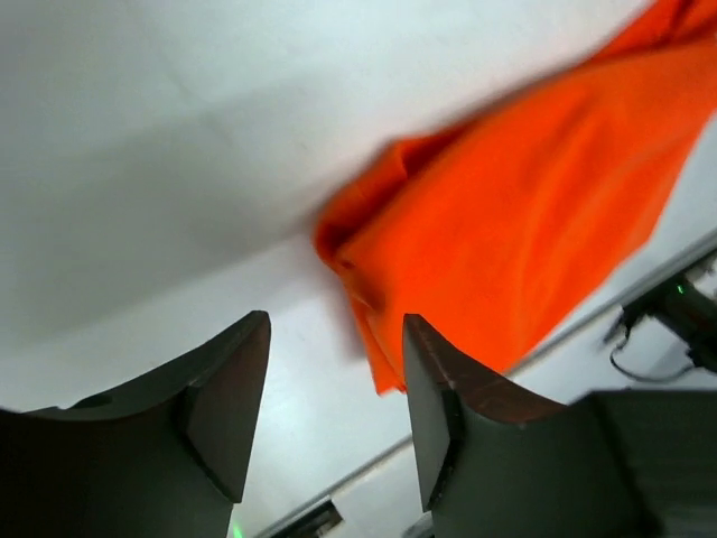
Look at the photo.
Q1. depth from camera for the orange-red t-shirt at 527,224
Measure in inches.
A1. 8.7

Q2. Pixel 543,94 is how far from the camera, in inches?
A2. 7.5

Q3. What's the camera's distance to pixel 517,189, in inches?
A3. 8.1

Q4. What's the 3D distance the orange-red t-shirt at 527,224 to pixel 352,40, in inches?
A4. 5.0

